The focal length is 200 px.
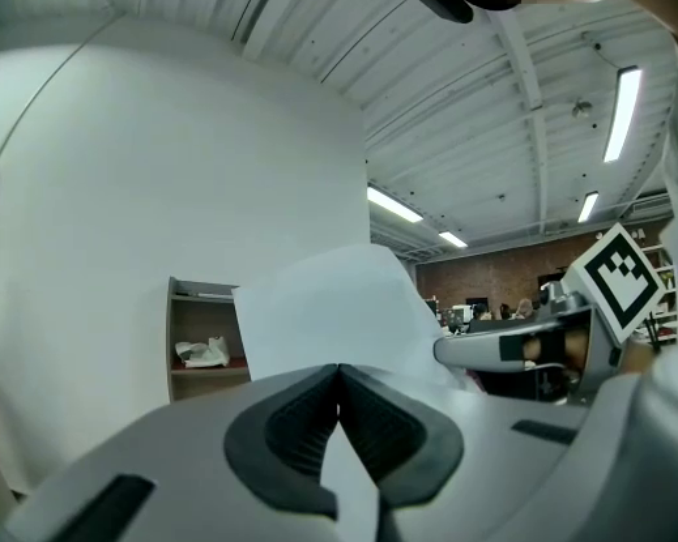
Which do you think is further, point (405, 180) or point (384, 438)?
point (405, 180)

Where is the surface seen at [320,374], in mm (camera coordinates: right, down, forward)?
(-9, 54, 96)

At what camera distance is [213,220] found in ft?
2.166

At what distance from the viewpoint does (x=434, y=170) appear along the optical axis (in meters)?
2.175

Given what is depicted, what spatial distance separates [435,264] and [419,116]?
439.7cm

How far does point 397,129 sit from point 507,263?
4443mm

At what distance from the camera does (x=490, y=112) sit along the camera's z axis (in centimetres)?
123.9

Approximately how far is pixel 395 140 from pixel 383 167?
45.7 centimetres

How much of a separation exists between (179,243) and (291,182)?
57.2 cm

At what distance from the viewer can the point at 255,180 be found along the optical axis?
782mm

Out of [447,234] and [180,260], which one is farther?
[447,234]

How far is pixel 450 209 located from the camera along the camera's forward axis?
309.8 centimetres

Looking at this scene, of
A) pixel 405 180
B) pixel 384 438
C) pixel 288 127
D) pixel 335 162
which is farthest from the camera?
pixel 405 180

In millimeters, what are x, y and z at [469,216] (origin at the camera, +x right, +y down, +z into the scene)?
(2446, -1025, 3233)

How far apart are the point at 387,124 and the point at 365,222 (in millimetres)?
1190

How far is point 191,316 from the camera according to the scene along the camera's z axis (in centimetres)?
56.9

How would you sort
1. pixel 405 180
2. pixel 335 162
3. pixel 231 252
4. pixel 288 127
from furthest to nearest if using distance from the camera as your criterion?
pixel 405 180
pixel 335 162
pixel 288 127
pixel 231 252

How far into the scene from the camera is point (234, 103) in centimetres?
73.4

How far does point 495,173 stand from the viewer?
79.58 inches

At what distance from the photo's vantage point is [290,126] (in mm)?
937

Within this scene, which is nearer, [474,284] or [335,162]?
[335,162]

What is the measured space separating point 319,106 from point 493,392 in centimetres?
159.4

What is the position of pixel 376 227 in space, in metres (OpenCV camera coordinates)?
(0.725, -0.827, 3.685)
